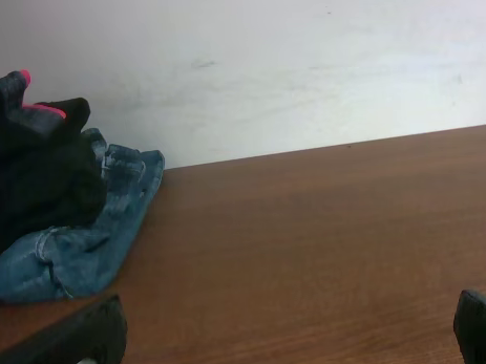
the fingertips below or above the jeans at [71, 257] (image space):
Below.
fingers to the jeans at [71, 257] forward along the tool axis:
0.206 metres.
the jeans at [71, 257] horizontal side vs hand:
Left.
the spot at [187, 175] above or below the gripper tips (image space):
Above.
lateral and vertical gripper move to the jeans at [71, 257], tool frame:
0.224 metres to the left, 0.138 metres down.
